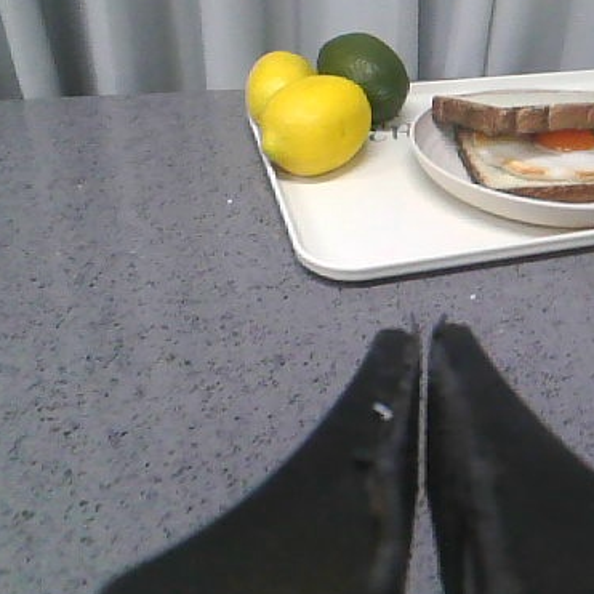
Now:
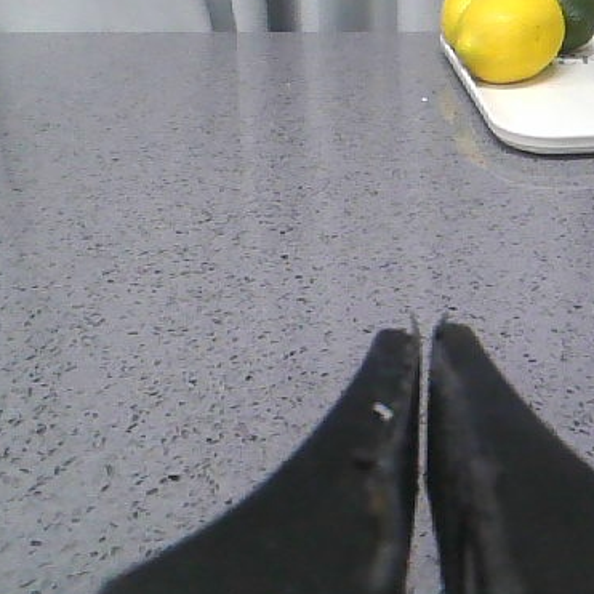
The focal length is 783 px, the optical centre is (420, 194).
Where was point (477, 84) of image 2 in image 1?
[286, 180]
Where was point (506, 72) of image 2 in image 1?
[314, 167]
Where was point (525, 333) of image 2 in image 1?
hidden
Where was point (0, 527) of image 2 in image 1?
out of view
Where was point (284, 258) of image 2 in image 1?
[68, 473]
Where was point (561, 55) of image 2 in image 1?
[371, 128]
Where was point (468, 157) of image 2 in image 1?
[273, 291]
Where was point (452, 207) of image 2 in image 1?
[253, 371]
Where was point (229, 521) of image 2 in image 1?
on the gripper
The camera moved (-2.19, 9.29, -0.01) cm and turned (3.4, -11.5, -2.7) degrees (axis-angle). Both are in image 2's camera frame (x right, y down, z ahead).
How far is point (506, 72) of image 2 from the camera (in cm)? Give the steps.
Same point in image 1: (314, 167)
Lens distortion: small
Corrected for the turn = (314, 167) rotated by (-3.4, 11.5, 2.7) degrees = (472, 212)
Parallax in y = 212 - 72 = 140 px
Pixels from centre = 212 - 194 = 18 px
Depth = (focal length × move down - pixels from centre × move ahead) / parallax = (783 × 9.29 - 18 × (-0.01)) / 140 = (7274.07 - (-0.18)) / 140 = 7274.25 / 140 = 52.0 cm
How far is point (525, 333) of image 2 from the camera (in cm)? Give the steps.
Same point in image 1: hidden, so can't triangulate
Depth by eye ≈ 26.2 cm
